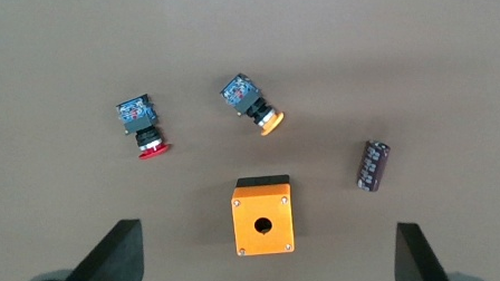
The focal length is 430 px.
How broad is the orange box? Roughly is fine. It measures about 71 millimeters.
